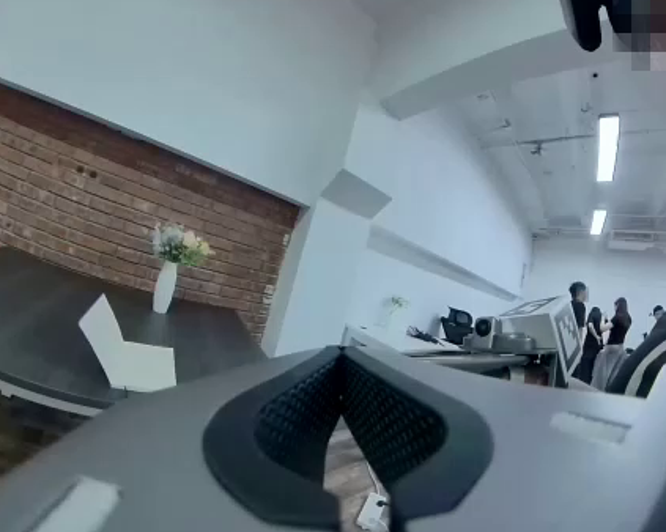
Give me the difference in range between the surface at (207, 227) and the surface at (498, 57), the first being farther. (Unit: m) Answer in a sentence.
From the camera, the surface at (207, 227) is more distant than the surface at (498, 57) by 0.457 m.
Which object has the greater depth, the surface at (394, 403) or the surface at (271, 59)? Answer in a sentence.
Between the surface at (271, 59) and the surface at (394, 403), the one that lies farther from the camera is the surface at (271, 59).
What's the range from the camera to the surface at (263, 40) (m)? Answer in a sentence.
The distance from the camera to the surface at (263, 40) is 0.900 m.
